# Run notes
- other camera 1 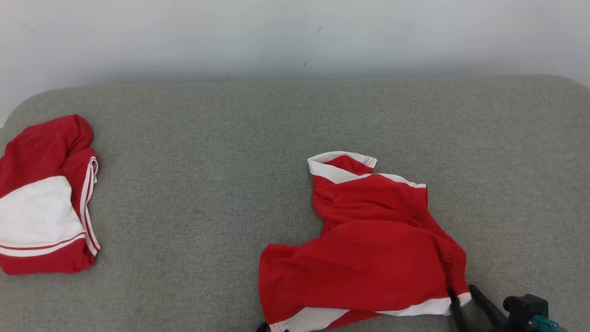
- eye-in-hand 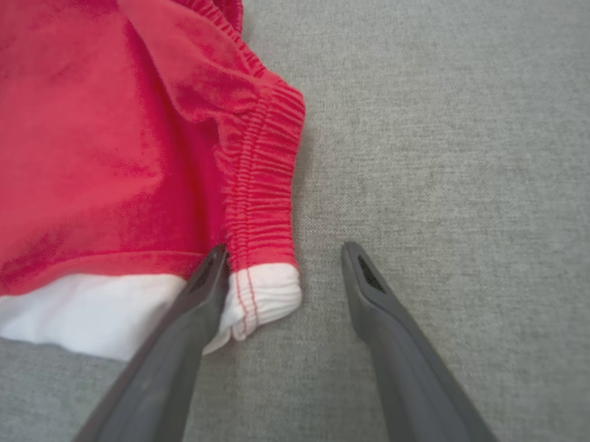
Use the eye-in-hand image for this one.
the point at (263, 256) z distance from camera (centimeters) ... 10
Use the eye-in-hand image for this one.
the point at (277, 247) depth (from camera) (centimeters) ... 10
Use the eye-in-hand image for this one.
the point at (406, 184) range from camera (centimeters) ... 11
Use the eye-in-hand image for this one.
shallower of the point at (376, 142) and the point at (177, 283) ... point at (177, 283)
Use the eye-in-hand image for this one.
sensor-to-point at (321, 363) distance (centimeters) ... 9
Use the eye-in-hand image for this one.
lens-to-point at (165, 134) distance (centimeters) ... 10
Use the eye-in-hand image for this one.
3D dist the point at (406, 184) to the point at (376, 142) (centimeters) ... 2
